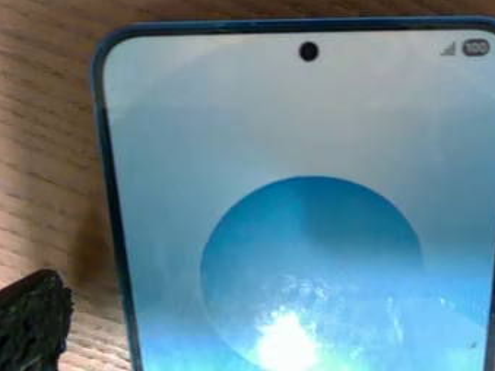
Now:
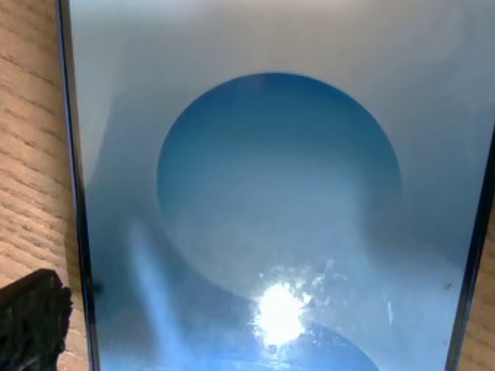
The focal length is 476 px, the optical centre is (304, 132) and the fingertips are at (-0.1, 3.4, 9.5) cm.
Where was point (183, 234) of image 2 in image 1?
[228, 324]
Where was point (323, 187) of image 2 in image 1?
[352, 267]
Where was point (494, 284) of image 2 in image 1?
out of view
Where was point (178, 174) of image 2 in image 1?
[220, 270]
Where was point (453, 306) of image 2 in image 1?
[480, 361]
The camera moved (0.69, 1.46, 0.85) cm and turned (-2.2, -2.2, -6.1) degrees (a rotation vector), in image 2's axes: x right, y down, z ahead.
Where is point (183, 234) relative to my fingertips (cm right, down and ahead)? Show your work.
In image 1: (228, 324)
Lens distortion: small
With the camera's turn undone = (228, 324) rotated by (2.2, 2.2, 6.1) degrees = (229, 294)
Disparity in y = 294 - 234 = 60 px
Pixels from centre = 294 - 132 = 162 px
Depth = (focal length * move down - pixels from centre * move ahead) / disparity = (476 * 1.46 - 162 * 0.85) / 60 = (694.96 - 137.7) / 60 = 557.26 / 60 = 9.3 cm
Right of the camera = (x - centre x) * depth / focal length = (183 - 304) * 9.3 / 476 = -2.4 cm
Down from the camera = (y - centre y) * depth / focal length = (234 - 132) * 9.3 / 476 = 2.0 cm
Offset = (right, down, depth) - fingertips = (-2.4, 2.0, 9.3) - (-0.1, 3.4, 9.5) = (-2.3, -1.4, -0.2) cm
Between the fingers? maybe
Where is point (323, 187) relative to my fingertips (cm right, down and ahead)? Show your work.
In image 1: (352, 267)
Lens distortion: small
With the camera's turn undone = (352, 267) rotated by (2.2, 2.2, 6.1) degrees = (356, 253)
Disparity in y = 253 - 187 = 66 px
Pixels from centre = 253 - 132 = 121 px
Depth = (focal length * move down - pixels from centre * move ahead) / disparity = (476 * 1.46 - 121 * 0.85) / 66 = (694.96 - 102.85) / 66 = 592.11 / 66 = 9.0 cm
Right of the camera = (x - centre x) * depth / focal length = (323 - 304) * 9.0 / 476 = 0.4 cm
Down from the camera = (y - centre y) * depth / focal length = (187 - 132) * 9.0 / 476 = 1.0 cm
Offset = (right, down, depth) - fingertips = (0.4, 1.0, 9.0) - (-0.1, 3.4, 9.5) = (0.5, -2.4, -0.5) cm
Between the fingers? no
